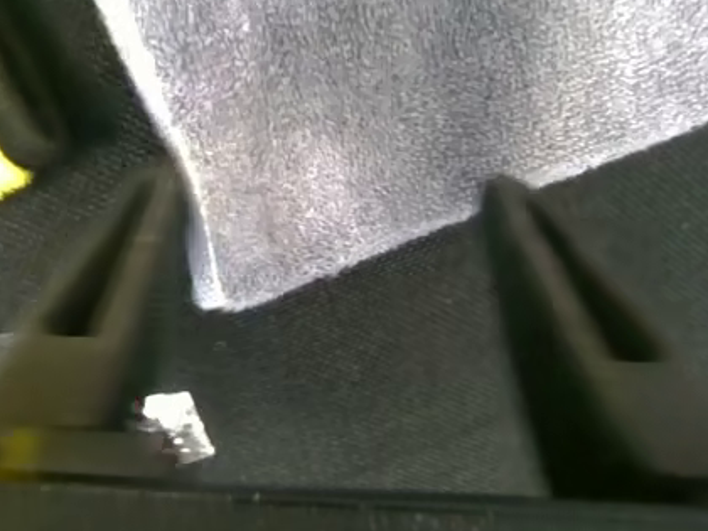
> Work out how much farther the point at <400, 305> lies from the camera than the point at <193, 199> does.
~1.0 in
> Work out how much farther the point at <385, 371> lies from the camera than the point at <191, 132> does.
~1.3 in
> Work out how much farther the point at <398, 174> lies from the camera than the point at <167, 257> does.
~1.1 in
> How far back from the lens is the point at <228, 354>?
~4.8 in
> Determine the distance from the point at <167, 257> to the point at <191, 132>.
~1.0 in
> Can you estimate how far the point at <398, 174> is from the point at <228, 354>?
~2.2 in
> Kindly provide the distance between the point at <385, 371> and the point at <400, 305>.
~0.7 in
